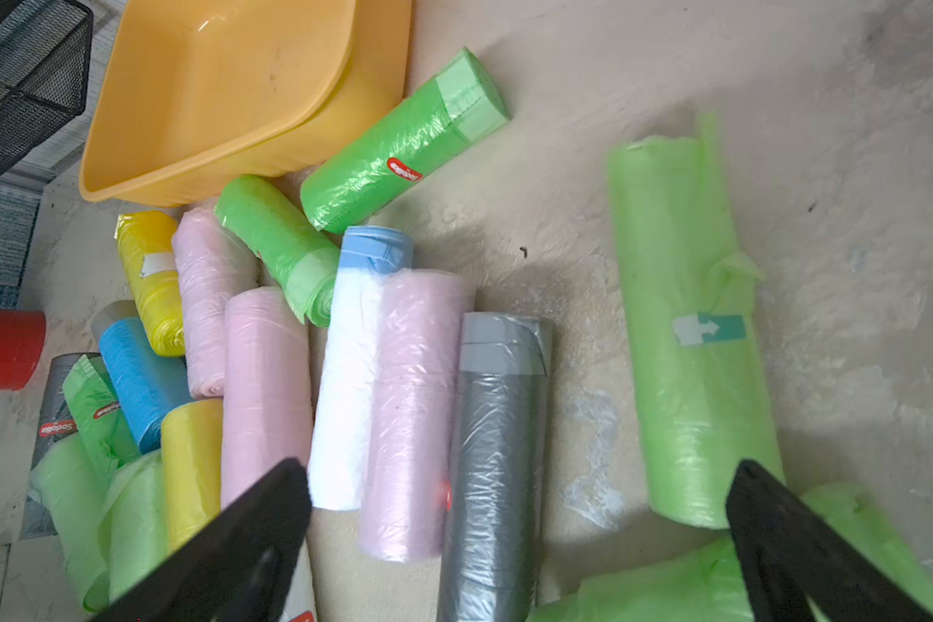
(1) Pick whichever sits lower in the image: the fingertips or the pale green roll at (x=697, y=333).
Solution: The fingertips are lower in the image.
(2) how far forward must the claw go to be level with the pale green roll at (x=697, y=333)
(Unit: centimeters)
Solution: Around 6.9 centimeters forward.
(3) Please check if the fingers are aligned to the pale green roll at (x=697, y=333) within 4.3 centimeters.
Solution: No
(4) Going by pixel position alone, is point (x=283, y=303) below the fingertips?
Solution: No.
